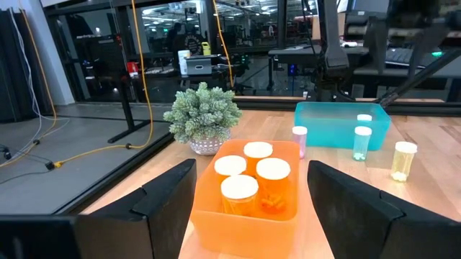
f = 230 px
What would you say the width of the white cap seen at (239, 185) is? Somewhere near 0.045 m.
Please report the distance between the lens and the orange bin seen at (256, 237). It's about 0.248 m away.
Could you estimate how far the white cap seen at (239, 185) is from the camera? 0.286 m or so.
